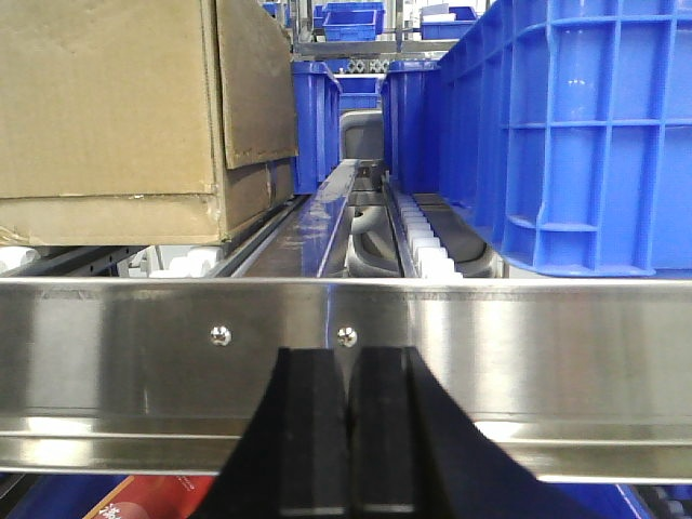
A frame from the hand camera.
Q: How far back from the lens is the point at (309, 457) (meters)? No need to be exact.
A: It's 0.08 meters away.
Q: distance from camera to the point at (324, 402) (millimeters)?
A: 92 millimeters or so.
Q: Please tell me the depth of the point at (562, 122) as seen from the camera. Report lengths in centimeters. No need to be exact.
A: The point at (562, 122) sits about 29 centimeters away.
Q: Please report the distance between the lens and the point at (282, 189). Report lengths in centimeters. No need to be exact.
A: 64 centimeters, roughly.
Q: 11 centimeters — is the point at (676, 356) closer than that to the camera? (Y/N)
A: N
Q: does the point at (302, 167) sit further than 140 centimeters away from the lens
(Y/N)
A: N
